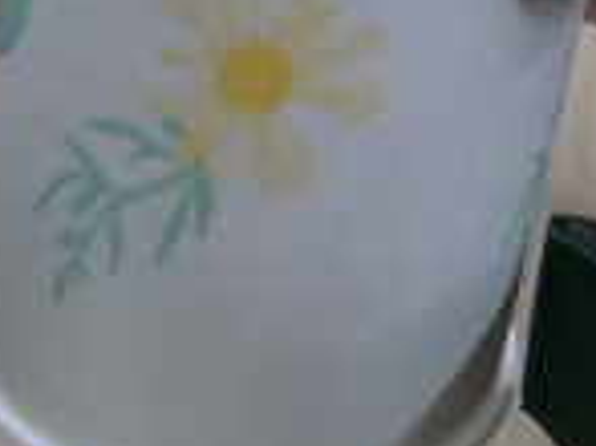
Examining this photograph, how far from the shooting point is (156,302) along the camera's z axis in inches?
3.10

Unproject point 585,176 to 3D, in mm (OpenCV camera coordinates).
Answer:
(103, -17, 353)

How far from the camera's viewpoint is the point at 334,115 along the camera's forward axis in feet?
0.240

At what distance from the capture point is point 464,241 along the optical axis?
0.084 metres

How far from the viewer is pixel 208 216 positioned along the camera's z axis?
0.248ft

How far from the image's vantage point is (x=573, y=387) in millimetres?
96

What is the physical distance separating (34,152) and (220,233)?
0.061ft

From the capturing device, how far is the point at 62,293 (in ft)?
0.266

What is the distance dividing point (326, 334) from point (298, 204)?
13mm

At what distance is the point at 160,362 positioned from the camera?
81 mm

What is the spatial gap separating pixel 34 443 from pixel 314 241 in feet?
0.121

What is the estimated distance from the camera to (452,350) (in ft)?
0.295

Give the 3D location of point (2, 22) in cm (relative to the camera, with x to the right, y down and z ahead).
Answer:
(-2.7, -1.9, 7.8)

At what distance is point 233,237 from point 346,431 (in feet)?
0.077

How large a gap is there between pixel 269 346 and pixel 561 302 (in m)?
0.034

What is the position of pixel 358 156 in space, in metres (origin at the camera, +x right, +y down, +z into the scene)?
(0.005, -0.006, 0.075)

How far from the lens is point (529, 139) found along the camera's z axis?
0.085 m
